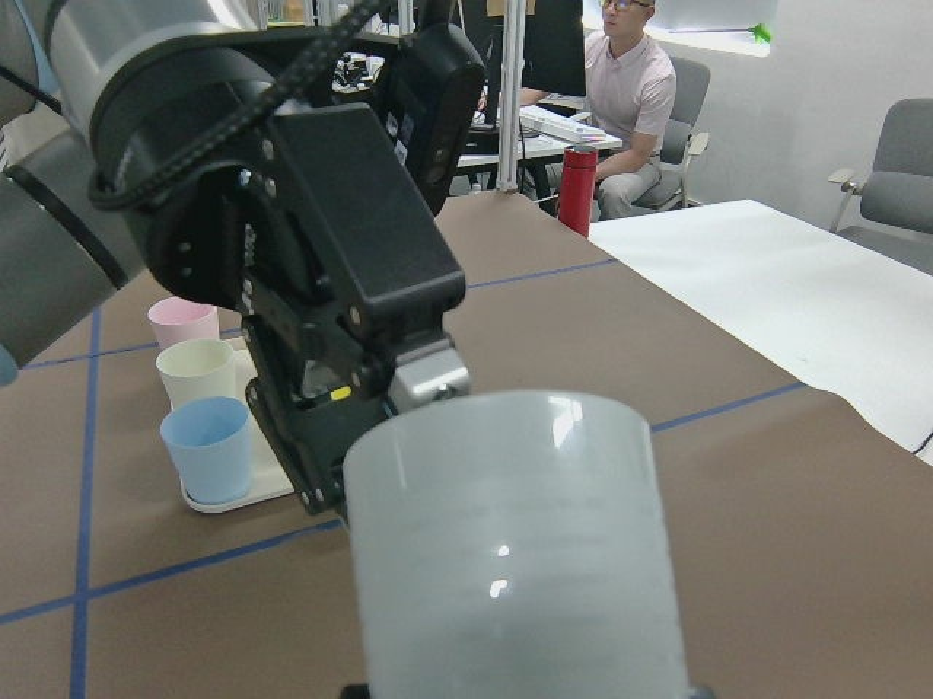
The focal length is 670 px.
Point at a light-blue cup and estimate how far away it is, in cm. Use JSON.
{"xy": [206, 436], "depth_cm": 64.8}
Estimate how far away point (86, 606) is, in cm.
54.3
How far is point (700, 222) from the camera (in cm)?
159.2
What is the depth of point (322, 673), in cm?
49.5
